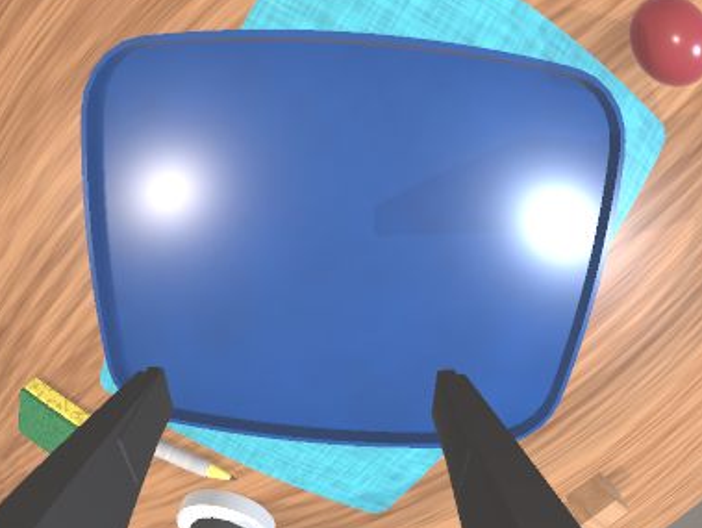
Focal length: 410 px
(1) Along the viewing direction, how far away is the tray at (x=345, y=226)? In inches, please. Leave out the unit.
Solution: 8.8
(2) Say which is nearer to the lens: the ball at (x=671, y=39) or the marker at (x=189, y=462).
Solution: ball
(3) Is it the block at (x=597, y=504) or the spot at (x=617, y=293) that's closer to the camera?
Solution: spot at (x=617, y=293)
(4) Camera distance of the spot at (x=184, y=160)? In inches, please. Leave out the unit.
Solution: 8.3
